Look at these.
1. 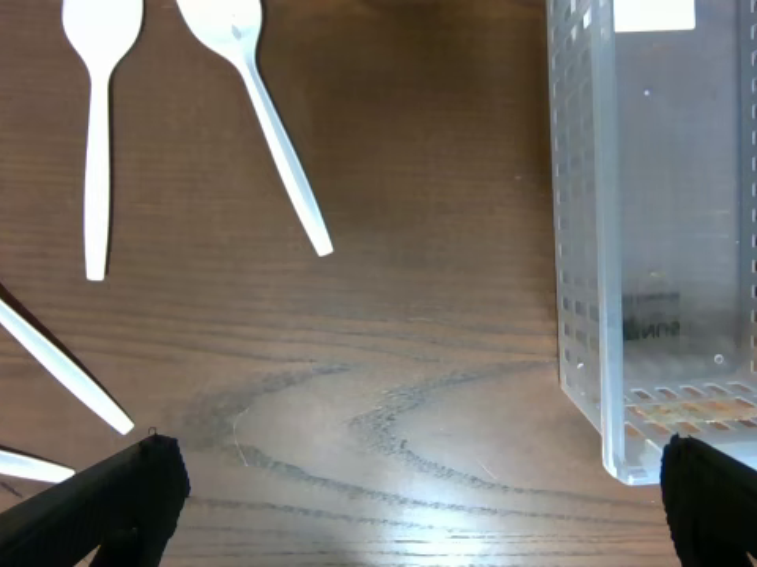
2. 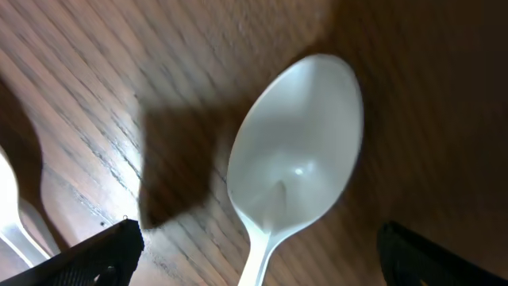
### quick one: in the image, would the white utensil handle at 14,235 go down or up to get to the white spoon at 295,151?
up

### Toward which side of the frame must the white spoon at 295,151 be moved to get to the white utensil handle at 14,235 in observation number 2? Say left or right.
left

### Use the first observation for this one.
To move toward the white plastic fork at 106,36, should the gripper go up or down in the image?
up

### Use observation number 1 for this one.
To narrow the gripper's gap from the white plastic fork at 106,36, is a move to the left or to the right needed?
left

